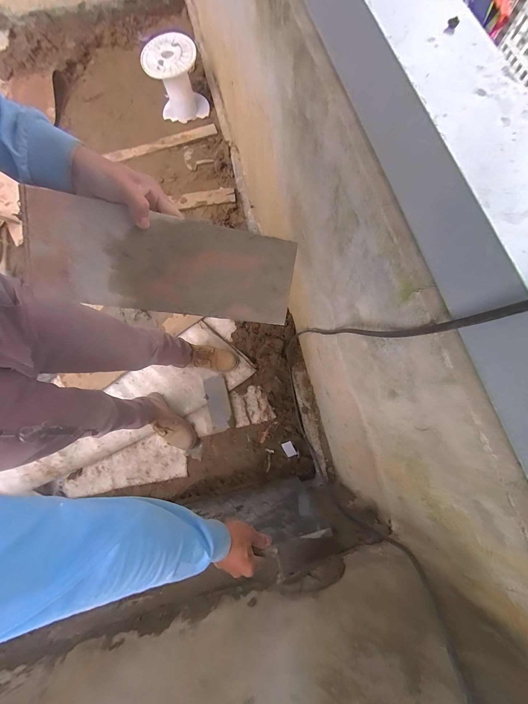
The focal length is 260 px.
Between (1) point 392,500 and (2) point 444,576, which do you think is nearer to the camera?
(2) point 444,576

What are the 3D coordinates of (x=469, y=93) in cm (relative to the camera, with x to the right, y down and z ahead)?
(20.9, -26.3, 26.5)

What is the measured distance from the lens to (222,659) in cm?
39.8

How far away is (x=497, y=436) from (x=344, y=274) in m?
0.371

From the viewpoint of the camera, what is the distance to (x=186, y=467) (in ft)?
3.811

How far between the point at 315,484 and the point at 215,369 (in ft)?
2.100

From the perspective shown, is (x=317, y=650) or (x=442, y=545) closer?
(x=317, y=650)

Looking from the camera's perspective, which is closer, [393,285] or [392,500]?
[393,285]

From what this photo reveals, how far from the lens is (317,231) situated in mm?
627

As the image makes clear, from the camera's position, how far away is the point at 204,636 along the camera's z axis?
455 millimetres

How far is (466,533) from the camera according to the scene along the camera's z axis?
351mm

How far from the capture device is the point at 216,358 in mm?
1174

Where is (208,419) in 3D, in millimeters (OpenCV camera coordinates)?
(-254, 312, 1198)

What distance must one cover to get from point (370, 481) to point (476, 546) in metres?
0.381

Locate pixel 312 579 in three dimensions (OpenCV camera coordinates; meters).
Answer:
(0.093, 0.436, 0.497)

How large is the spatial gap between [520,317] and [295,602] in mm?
574

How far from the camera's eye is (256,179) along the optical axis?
1206 mm

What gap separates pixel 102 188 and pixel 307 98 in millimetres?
440

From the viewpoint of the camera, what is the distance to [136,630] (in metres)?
0.508

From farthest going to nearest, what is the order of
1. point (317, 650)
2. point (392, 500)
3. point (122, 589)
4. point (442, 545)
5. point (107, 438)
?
point (107, 438)
point (392, 500)
point (442, 545)
point (317, 650)
point (122, 589)

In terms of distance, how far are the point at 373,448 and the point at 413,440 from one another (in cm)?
21.1

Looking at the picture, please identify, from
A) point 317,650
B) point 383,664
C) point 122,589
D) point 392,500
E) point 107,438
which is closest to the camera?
point 122,589

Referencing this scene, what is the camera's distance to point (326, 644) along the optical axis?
37.7cm
